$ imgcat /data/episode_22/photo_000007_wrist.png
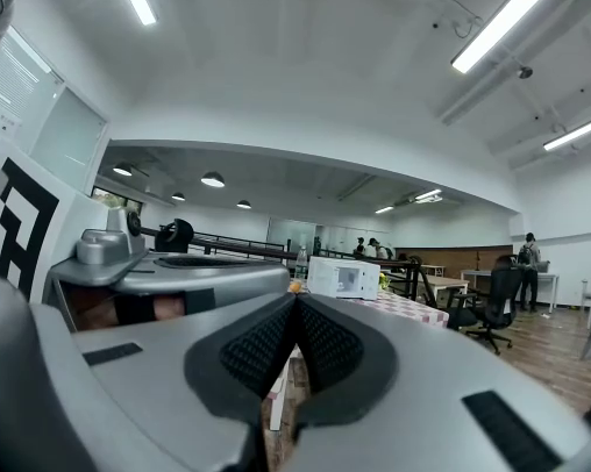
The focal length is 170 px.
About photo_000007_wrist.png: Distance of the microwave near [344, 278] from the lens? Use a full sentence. As far as I can tell, the microwave near [344, 278] is 1.42 meters from the camera.
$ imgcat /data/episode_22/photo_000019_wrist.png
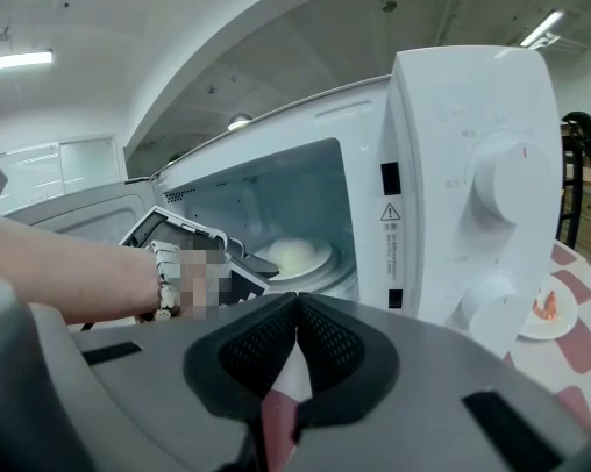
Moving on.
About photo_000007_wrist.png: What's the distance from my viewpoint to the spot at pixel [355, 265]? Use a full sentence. From the lens, the spot at pixel [355, 265] is about 1.21 meters away.
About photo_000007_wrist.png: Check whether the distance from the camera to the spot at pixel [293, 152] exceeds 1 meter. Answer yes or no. yes
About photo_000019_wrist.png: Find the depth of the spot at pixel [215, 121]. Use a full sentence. The spot at pixel [215, 121] lies at roughly 3.94 meters from the camera.
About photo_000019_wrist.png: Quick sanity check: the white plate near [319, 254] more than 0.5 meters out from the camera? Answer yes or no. no
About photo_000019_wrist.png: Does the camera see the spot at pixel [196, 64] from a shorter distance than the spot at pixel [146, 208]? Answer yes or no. no
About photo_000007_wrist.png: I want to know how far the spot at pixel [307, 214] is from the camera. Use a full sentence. The distance from the camera to the spot at pixel [307, 214] is 5.65 meters.
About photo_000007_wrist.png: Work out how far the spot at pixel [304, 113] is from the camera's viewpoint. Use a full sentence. The spot at pixel [304, 113] sits 1.96 meters from the camera.
